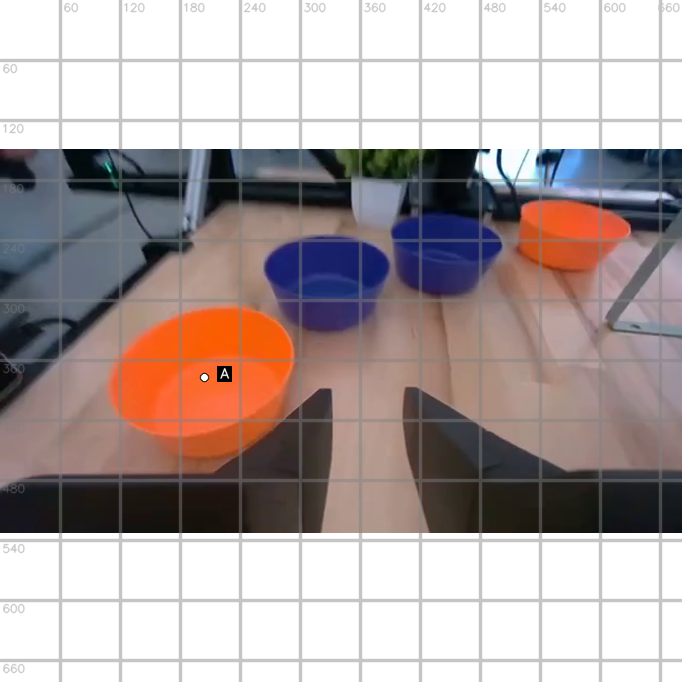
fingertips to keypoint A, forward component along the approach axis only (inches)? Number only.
6.0
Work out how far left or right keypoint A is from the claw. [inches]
left by 4.6
